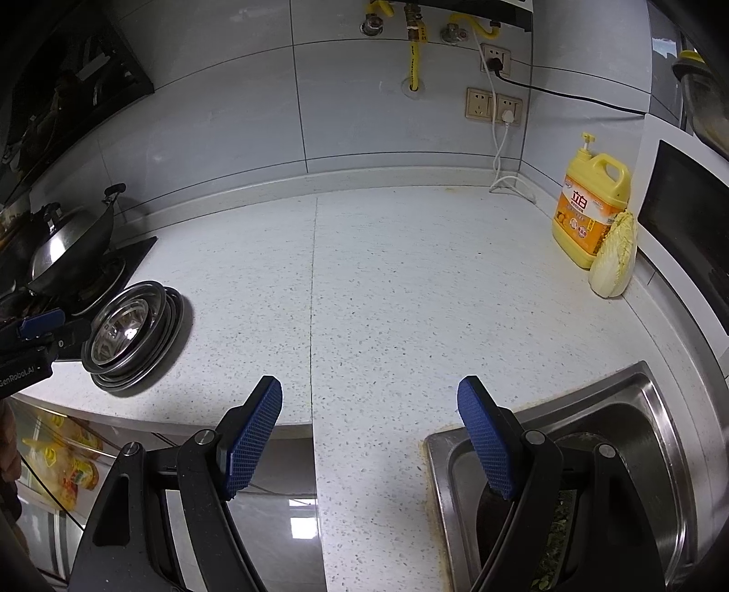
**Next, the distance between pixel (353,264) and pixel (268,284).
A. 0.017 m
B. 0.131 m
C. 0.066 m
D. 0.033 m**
B.

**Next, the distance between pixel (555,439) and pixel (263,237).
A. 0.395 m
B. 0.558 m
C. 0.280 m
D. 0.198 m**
B.

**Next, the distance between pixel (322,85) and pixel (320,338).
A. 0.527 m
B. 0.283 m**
A.

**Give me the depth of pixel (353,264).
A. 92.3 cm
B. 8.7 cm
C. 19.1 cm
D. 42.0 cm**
D.

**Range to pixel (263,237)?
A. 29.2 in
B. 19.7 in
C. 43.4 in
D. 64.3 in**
B.

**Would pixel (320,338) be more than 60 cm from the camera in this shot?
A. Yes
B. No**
B.

